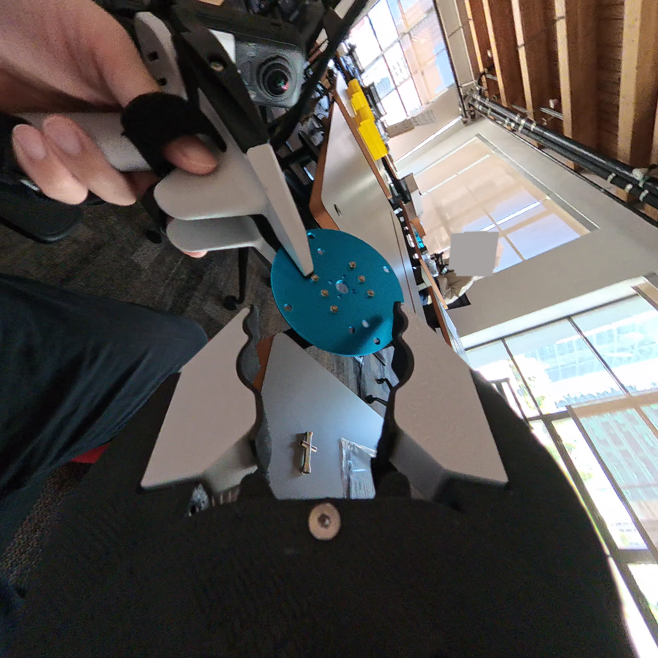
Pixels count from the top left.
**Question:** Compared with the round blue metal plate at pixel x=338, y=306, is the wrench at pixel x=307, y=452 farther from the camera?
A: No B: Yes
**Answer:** B: Yes

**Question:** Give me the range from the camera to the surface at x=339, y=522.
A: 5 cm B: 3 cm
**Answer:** A: 5 cm

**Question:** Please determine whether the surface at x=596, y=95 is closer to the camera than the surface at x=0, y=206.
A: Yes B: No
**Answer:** B: No

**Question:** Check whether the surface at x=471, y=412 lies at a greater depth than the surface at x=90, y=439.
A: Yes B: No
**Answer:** B: No

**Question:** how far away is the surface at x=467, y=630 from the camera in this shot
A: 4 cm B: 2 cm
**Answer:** A: 4 cm

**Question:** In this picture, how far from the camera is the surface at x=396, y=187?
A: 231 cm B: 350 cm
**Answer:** B: 350 cm

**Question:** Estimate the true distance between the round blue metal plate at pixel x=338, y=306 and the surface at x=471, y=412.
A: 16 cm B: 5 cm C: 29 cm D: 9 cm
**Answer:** D: 9 cm

